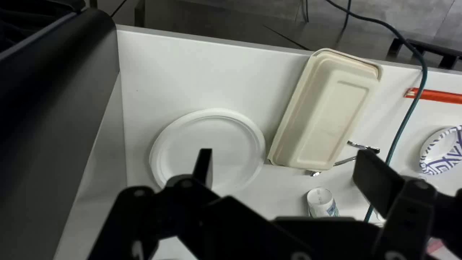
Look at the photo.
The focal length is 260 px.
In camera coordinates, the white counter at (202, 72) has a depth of 44.1 cm.
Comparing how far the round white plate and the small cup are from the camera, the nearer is the round white plate.
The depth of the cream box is 45.7 cm.
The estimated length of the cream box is 21.8 cm.
